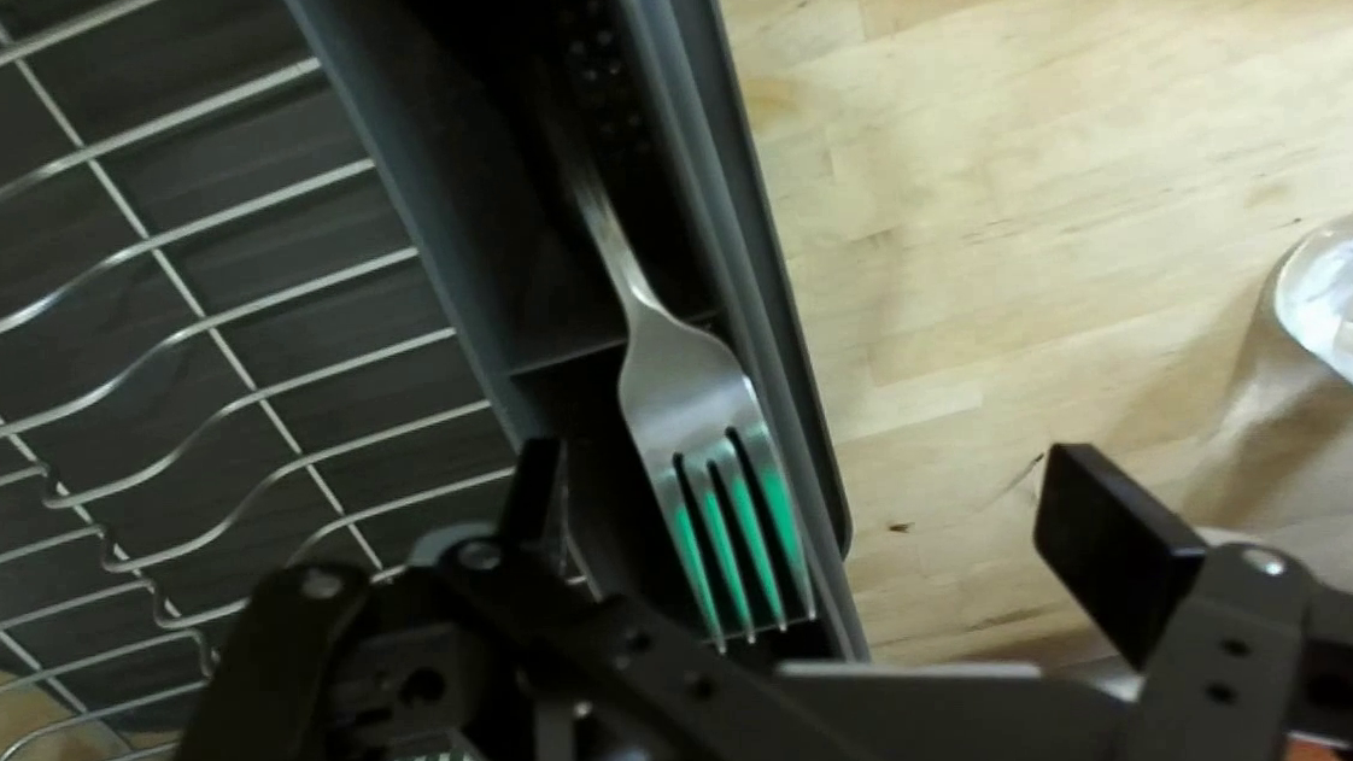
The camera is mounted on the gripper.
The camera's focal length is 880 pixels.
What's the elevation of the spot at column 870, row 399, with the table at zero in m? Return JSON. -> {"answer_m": 0.000}
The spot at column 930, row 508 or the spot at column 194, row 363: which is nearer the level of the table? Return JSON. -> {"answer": "spot at column 930, row 508"}
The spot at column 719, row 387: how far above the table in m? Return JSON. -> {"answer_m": 0.159}
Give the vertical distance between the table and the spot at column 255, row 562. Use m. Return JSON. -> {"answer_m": 0.052}
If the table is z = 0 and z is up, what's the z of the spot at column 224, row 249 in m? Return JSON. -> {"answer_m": 0.046}
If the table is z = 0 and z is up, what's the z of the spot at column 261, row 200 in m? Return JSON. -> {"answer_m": 0.046}
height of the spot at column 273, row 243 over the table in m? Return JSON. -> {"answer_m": 0.046}
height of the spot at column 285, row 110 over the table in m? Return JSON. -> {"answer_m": 0.044}
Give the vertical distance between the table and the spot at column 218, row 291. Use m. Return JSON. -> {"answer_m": 0.047}
